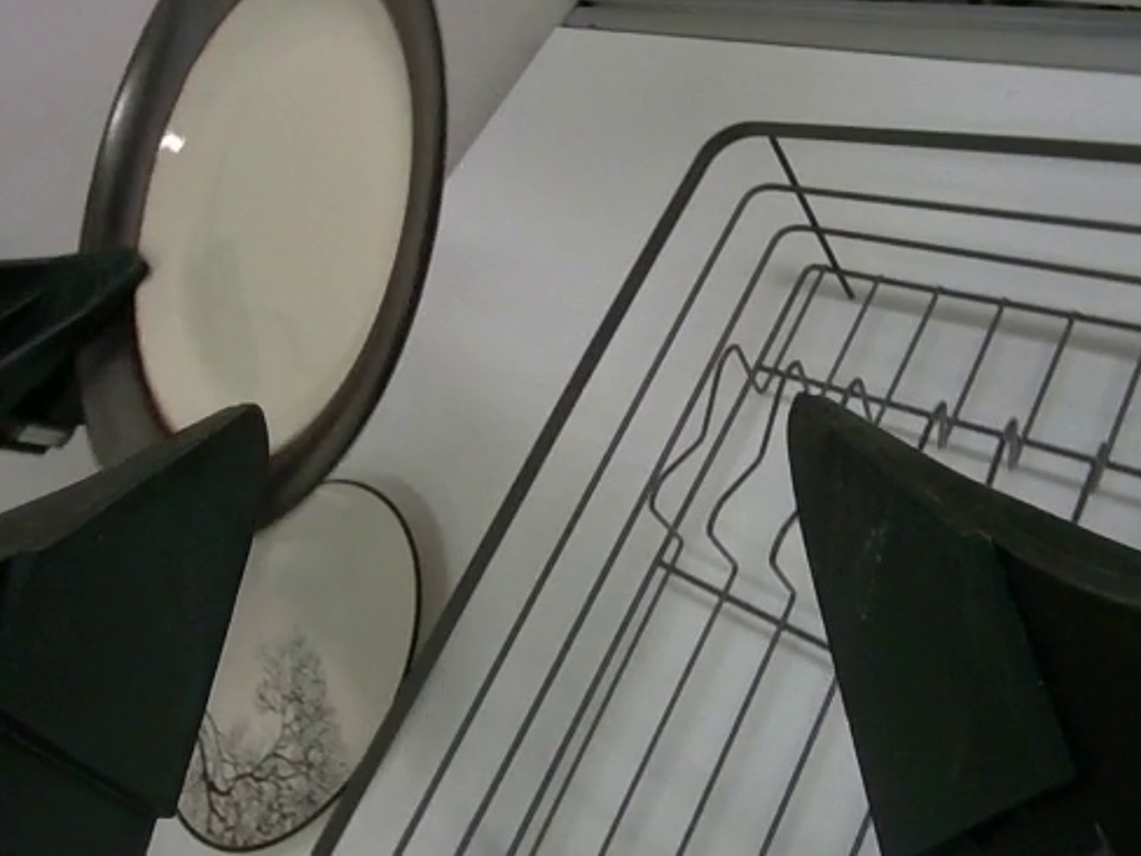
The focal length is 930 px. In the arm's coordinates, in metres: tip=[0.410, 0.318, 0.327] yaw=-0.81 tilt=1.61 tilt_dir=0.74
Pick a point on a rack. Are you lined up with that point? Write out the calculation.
Rack: pixel (1065, 316)
Spot straight below the gripper: (975, 813)
Gap right in the image ≈ 0.097 m
Gap up in the image ≈ 0.183 m
Image right, in the arm's axes = (cos(yaw), sin(yaw)) = (cos(-0.81), sin(-0.81)) = (0.689, -0.724)
Image up, in the arm's axes = (-sin(yaw), cos(yaw)) = (0.724, 0.689)
Move = gap right × image right + gap up × image up = 0.097 × (0.689, -0.724) + 0.183 × (0.724, 0.689) = (0.199, 0.056) m
Target = tip + move = (0.410, 0.318) + (0.199, 0.056) = (0.609, 0.374) m
Length of the move = √(0.199² + 0.056²) = 0.207 m
Lined up (within 0.02 m)? 0.207 ≥ 0.02, so no
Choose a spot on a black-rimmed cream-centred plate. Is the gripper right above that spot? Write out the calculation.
Black-rimmed cream-centred plate: pixel (270, 164)
Spot straight below the gripper: (975, 813)
Gap right in the image ≈ -0.117 m
Gap up in the image ≈ 0.157 m
Image right, in the arm's axes = (cos(yaw), sin(yaw)) = (cos(-0.81), sin(-0.81)) = (0.689, -0.724)
Image up, in the arm's axes = (-sin(yaw), cos(yaw)) = (0.724, 0.689)
Move = gap right × image right + gap up × image up = -0.117 × (0.689, -0.724) + 0.157 × (0.724, 0.689) = (0.033, 0.193) m
Target = tip + move = (0.410, 0.318) + (0.033, 0.193) = (0.443, 0.511) m
Length of the move = √(0.033² + 0.193²) = 0.196 m
Lined up (within 0.02 m)? 0.196 ≥ 0.02, so no
